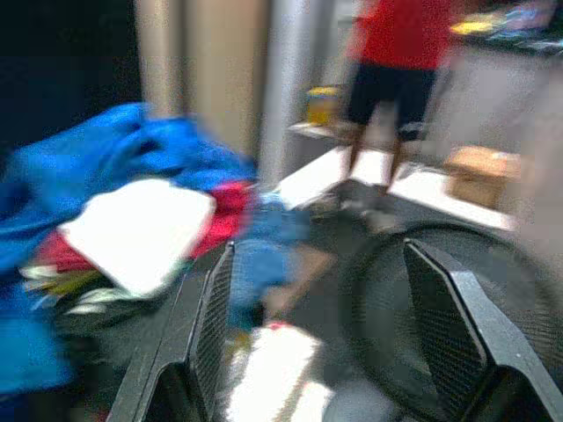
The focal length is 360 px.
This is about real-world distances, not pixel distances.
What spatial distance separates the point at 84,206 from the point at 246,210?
0.605 feet

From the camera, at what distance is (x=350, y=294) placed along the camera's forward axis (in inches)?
24.18

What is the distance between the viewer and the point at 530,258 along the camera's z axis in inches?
19.45

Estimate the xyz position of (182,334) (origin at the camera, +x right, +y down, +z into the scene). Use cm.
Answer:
(-2.0, 2.6, 7.1)

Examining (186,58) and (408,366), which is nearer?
(408,366)

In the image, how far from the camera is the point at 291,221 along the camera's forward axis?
527 mm

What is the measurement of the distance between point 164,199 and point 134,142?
72 millimetres

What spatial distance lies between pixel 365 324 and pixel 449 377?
0.569m

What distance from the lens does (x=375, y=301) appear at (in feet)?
2.007

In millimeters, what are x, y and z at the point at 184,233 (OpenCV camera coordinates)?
(-103, 29, 374)

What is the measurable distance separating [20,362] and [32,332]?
0.119 ft

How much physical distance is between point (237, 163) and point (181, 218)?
0.155m

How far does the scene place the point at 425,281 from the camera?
96mm

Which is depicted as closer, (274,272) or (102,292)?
(102,292)

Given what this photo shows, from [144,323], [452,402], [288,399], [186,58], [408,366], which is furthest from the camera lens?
[186,58]

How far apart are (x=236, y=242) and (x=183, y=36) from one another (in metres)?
0.691

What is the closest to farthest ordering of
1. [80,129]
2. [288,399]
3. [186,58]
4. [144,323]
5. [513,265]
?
[144,323] < [80,129] < [513,265] < [288,399] < [186,58]

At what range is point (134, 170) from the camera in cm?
38.7

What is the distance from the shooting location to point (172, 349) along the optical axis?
6.8 centimetres

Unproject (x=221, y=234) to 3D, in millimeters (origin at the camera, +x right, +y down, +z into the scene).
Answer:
(-70, 32, 413)

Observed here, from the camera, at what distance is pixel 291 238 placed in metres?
0.510

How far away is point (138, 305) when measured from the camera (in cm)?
35.0
